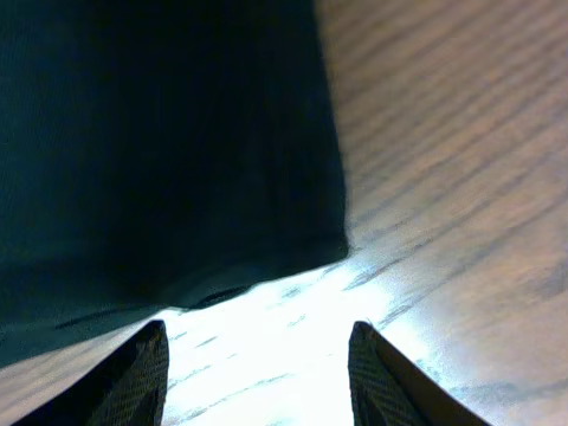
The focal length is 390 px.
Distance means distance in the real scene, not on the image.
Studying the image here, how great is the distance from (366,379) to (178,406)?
0.252 ft

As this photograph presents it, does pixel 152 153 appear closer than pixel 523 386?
Yes

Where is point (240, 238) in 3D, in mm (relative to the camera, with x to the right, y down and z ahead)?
(-12, 7, 104)

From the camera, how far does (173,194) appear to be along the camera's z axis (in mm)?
102

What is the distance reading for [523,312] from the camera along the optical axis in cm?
12.6

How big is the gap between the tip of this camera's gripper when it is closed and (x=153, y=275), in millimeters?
37

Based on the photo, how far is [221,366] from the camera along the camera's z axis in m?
0.124

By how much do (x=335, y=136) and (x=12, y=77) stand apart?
0.277 ft

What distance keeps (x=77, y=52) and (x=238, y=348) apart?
0.316 feet

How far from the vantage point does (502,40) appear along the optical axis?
10.2cm

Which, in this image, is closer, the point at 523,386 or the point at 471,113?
the point at 471,113

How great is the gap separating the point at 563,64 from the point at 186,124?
0.328ft

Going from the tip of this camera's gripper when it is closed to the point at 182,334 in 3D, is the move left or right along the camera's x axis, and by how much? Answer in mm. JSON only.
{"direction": "left", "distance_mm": 26}

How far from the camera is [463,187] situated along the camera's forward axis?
0.369 feet

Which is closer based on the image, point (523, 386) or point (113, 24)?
point (113, 24)

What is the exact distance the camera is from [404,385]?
65 mm

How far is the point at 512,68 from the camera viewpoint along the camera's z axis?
104mm

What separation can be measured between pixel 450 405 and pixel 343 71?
0.079m

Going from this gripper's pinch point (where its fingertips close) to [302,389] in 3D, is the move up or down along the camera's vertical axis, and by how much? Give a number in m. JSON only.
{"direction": "down", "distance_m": 0.025}

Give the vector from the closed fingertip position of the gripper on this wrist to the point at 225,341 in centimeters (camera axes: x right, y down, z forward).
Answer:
(-1.2, 0.7, 2.7)

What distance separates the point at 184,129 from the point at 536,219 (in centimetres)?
10.4

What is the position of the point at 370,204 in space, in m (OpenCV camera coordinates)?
(0.025, -0.003, 0.112)

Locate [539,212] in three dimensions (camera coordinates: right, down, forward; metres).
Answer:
(0.074, 0.000, 0.116)

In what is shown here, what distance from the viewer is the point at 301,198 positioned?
0.340 ft

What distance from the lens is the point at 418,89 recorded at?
0.104 metres
